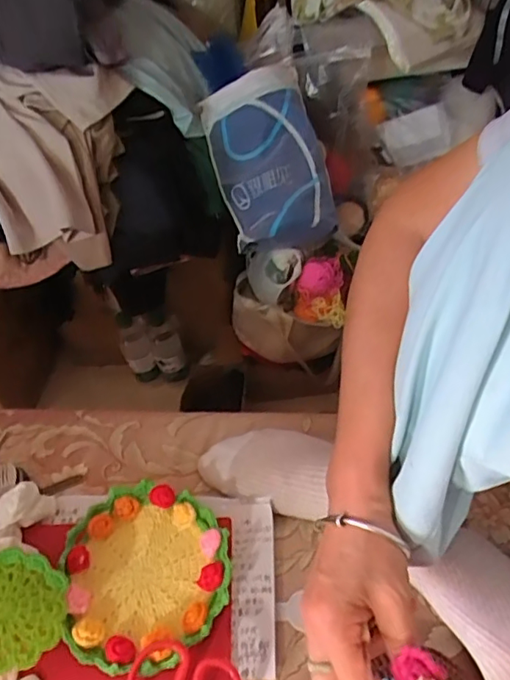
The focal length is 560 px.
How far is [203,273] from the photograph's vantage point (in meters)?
1.060

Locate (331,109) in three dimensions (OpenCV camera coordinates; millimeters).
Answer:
(127, -386, 933)

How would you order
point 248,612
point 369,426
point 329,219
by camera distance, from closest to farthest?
1. point 369,426
2. point 248,612
3. point 329,219

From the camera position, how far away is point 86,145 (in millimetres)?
831

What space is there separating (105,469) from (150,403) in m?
0.921

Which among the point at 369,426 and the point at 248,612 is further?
the point at 248,612

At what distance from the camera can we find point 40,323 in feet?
3.661

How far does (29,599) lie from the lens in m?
0.411

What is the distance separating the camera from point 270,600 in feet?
1.533

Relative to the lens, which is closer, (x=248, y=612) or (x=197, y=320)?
(x=248, y=612)

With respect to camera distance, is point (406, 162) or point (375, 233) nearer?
point (375, 233)

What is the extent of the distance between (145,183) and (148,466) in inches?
19.83

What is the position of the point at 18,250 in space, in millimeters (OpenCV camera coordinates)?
(-367, -139, 860)

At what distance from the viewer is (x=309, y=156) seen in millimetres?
902

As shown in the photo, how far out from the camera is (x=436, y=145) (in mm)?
974

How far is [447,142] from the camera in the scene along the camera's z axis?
3.193 ft

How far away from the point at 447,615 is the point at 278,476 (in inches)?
7.03

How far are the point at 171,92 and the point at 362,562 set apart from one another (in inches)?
32.60

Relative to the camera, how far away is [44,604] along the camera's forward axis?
41.1 cm

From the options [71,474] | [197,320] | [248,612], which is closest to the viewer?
[248,612]

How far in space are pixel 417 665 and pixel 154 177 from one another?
784mm

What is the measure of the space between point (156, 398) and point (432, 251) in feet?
4.117

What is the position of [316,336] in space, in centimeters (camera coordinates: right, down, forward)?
(11.5, -0.7, 104.1)
